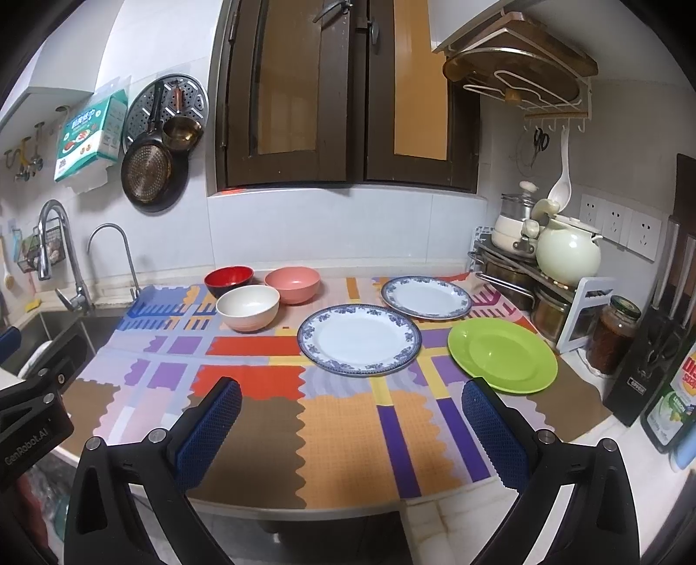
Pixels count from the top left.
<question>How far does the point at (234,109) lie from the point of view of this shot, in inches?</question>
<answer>around 20.5 in</answer>
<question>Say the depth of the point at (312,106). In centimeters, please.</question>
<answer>around 55.5 cm</answer>
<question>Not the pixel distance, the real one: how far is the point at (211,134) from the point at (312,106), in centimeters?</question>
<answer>around 27.2 cm</answer>
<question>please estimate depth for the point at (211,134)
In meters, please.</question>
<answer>around 0.523 m</answer>
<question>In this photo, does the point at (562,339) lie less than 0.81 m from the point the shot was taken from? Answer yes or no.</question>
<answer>yes</answer>
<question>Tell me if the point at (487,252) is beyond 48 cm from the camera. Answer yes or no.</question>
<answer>yes</answer>
